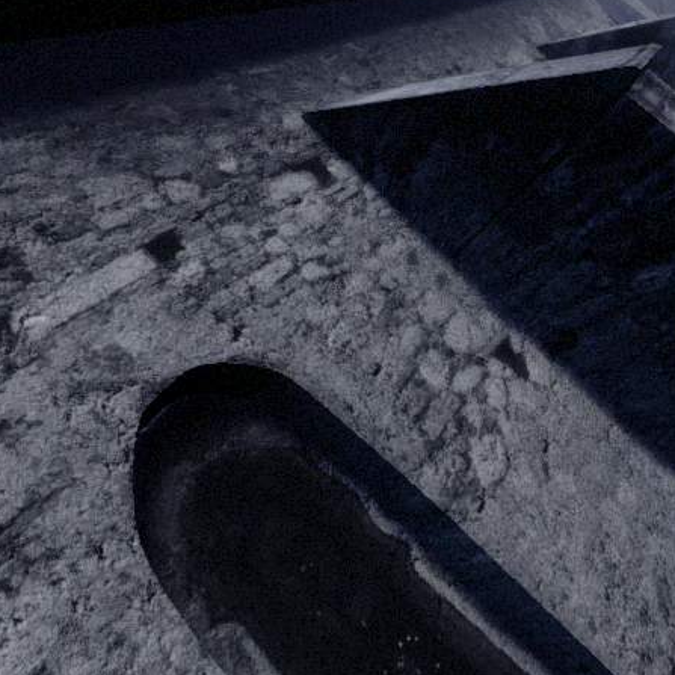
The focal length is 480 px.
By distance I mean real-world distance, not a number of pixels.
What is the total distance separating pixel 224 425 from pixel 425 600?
1.16m

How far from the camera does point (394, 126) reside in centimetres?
261

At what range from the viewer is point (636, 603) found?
7.31 ft

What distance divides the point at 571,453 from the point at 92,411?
7.32ft

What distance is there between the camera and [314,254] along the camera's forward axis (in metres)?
2.40

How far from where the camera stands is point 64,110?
7.07 feet

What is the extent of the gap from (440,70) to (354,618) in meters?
4.18

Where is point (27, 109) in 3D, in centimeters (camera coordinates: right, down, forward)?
(-137, -101, 207)

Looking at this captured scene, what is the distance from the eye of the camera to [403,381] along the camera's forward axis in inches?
88.9

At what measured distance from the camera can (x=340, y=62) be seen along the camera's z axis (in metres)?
3.47

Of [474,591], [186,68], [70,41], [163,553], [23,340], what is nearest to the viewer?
[23,340]

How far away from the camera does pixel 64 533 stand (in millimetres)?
1419

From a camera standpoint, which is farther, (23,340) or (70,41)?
(70,41)

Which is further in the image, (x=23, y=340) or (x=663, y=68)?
(x=663, y=68)

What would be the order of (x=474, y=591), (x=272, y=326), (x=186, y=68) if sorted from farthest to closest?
(x=186, y=68)
(x=474, y=591)
(x=272, y=326)

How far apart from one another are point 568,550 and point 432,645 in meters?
0.73

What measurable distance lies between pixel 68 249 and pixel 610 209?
2382 mm

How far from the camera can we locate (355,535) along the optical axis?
7.05 feet

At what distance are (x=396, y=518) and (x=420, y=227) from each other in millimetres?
1626

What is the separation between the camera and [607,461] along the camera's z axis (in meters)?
2.61

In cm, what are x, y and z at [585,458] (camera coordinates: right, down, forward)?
(128, 62, 254)

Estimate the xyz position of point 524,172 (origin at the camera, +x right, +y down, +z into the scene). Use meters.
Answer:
(0.92, -0.82, 2.36)

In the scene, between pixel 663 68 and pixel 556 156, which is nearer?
pixel 556 156
